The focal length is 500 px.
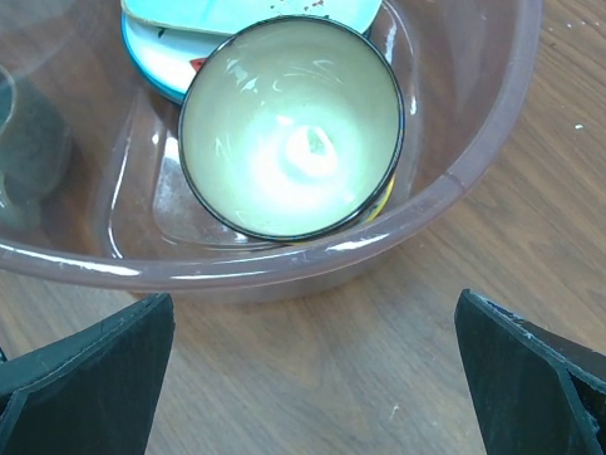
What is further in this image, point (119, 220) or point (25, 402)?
point (119, 220)

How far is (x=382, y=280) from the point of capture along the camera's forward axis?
37.6 centimetres

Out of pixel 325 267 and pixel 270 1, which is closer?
pixel 325 267

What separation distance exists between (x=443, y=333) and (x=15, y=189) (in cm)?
33.0

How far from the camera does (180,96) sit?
1.289 feet

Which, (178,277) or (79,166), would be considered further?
(79,166)

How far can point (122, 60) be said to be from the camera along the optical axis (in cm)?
46.8

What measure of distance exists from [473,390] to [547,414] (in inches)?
1.73

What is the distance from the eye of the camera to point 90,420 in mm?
96

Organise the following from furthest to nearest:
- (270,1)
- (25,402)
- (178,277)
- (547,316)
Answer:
(270,1) → (547,316) → (178,277) → (25,402)

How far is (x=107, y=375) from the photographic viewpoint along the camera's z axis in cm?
10.3

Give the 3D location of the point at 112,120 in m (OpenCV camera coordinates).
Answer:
(-0.169, -0.095, 0.445)

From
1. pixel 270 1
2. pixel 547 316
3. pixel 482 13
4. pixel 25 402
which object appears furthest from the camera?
pixel 270 1

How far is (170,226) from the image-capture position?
0.403m

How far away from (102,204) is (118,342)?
333 mm

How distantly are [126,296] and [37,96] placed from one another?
165mm

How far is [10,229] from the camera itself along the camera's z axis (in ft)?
1.139

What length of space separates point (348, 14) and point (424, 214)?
0.716ft

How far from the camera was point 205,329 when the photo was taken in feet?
1.216

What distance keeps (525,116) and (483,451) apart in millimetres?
276

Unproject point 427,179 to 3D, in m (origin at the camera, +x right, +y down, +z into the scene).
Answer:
(0.102, -0.039, 0.404)

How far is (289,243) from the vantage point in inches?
10.41

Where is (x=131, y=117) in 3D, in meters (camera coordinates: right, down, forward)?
(-0.152, -0.097, 0.444)
